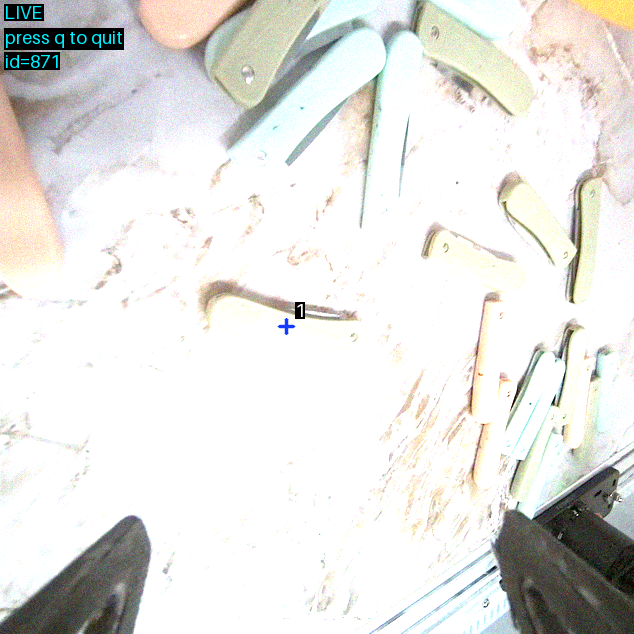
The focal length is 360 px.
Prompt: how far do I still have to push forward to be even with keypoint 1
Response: 116 millimeters

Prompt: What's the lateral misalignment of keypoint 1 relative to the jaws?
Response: 20 millimeters to the left

